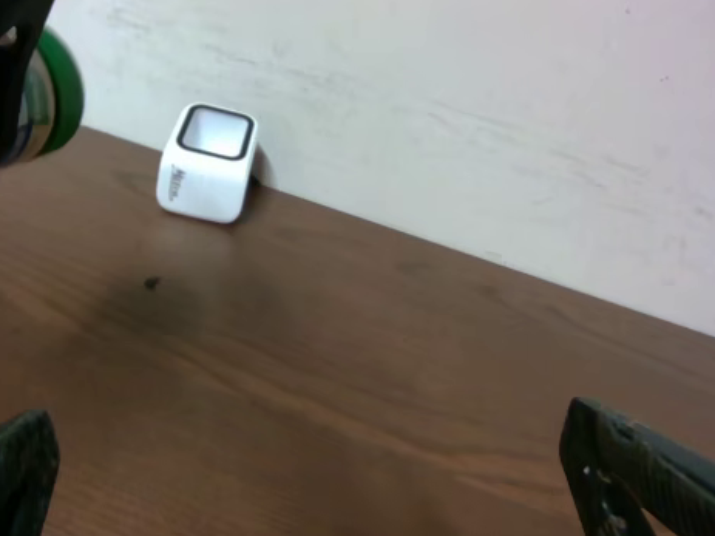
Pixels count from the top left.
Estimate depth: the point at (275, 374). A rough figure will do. About 35 cm.
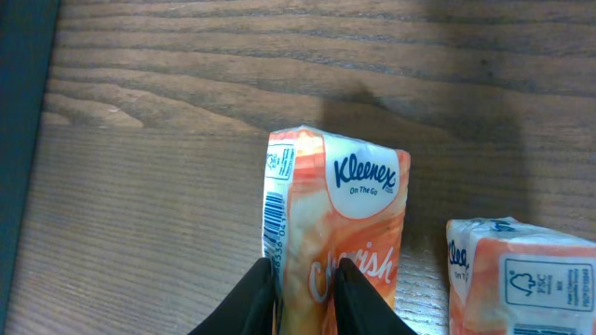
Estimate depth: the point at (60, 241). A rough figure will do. About 19 cm.
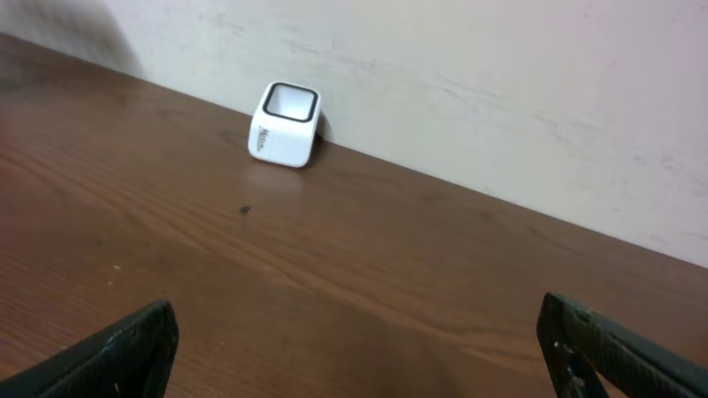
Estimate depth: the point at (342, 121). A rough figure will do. About 60 cm.
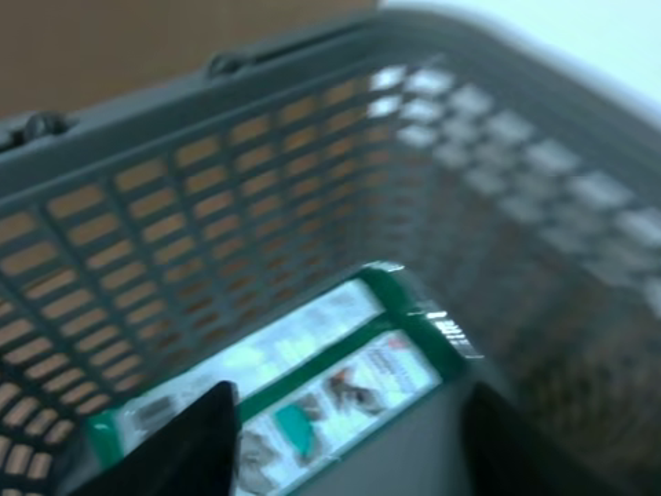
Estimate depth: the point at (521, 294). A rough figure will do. About 34 cm.
